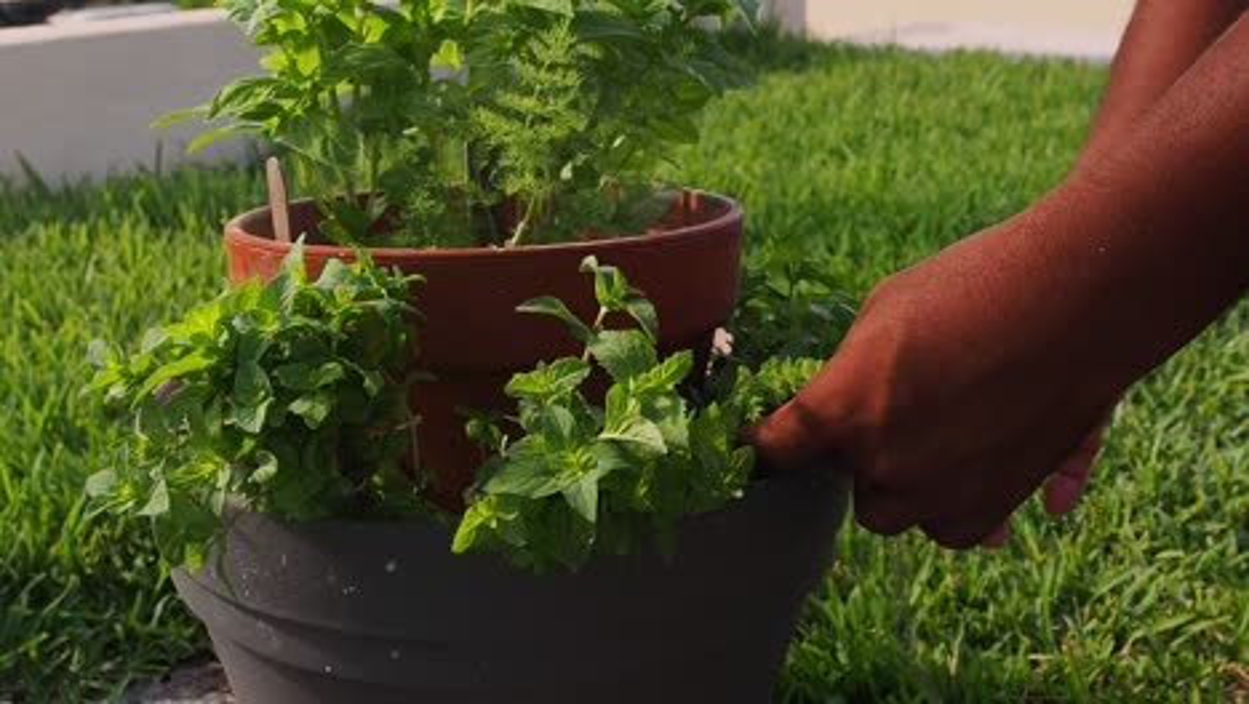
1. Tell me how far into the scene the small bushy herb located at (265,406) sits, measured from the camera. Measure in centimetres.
117.6
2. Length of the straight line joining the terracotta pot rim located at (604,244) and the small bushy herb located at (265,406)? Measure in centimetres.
19.9
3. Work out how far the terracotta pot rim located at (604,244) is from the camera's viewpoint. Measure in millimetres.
1289
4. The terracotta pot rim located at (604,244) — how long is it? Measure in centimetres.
25.3
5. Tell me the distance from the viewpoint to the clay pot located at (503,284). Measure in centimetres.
127.3
